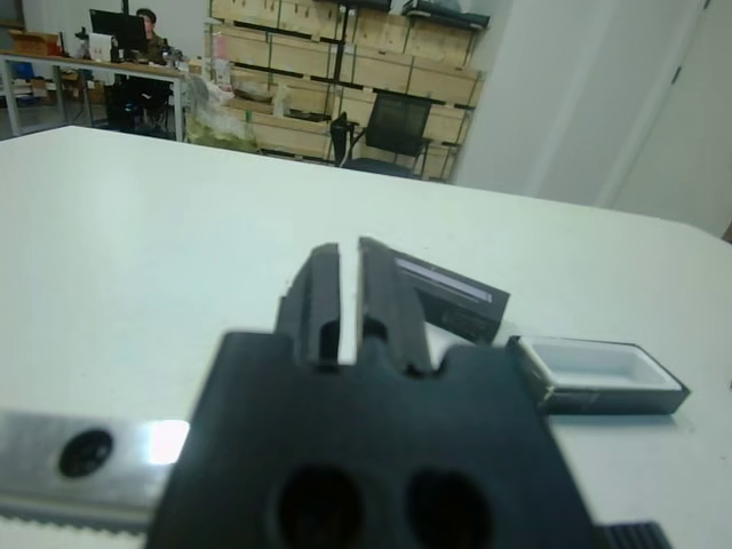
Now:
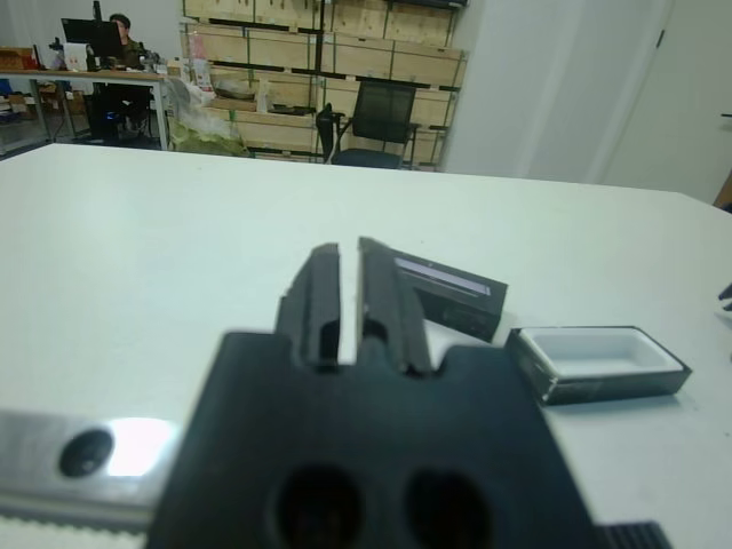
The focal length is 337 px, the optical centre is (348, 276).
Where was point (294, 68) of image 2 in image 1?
[313, 75]
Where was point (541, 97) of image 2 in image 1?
[554, 122]
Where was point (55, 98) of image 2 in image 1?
[76, 86]
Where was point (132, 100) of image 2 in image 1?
[151, 94]
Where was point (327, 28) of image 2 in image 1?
[349, 39]
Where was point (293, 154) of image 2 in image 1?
[305, 159]
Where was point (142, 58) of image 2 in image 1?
[165, 54]
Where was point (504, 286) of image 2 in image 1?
[506, 295]
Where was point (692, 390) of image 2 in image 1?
[690, 412]
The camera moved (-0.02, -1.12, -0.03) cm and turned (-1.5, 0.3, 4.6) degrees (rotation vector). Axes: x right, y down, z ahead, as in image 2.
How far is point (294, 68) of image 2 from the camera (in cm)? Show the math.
In image 1: (313, 75)
Lens distortion: small
Without the rotation = (313, 75) rotated by (1.5, -0.3, -4.6) degrees = (294, 66)
Parallax in y = 66 - 68 = -2 px, too small to triangulate
Depth by eye ≈ 274.8 cm
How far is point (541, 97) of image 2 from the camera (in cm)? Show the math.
In image 1: (554, 122)
Lens distortion: small
Without the rotation = (554, 122) rotated by (1.5, -0.3, -4.6) degrees = (541, 95)
Parallax in y = 95 - 97 = -2 px, too small to triangulate
Depth by eye ≈ 247.0 cm
